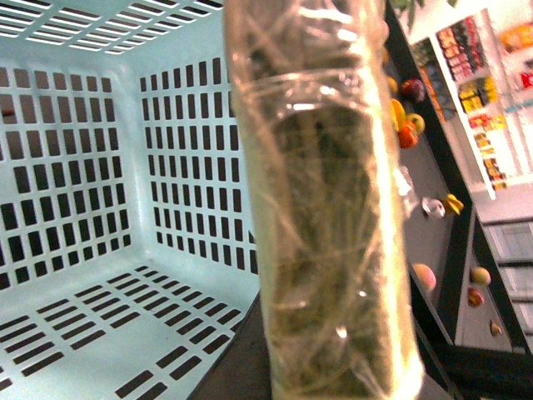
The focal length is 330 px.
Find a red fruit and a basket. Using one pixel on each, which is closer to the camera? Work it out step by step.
Red fruit: pixel (413, 89), depth ≈ 125.6 cm
Basket: pixel (128, 264), depth ≈ 33.6 cm
Comparison: 33.6 < 125.6
Closer: basket
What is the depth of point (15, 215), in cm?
26.1
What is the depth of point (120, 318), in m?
0.270
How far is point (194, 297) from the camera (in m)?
0.299
